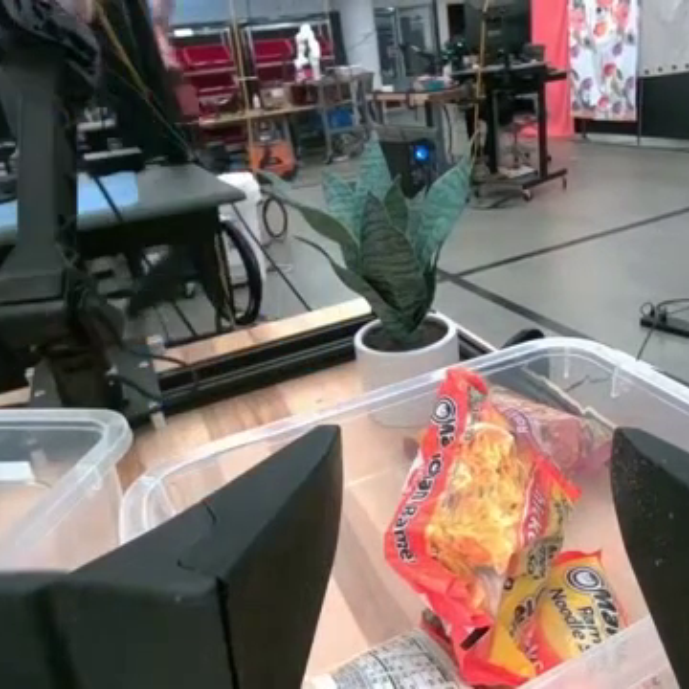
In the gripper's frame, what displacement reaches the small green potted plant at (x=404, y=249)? 0.9 inches left, then 1.8 inches down, then 15.6 inches forward
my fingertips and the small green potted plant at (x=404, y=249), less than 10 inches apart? no
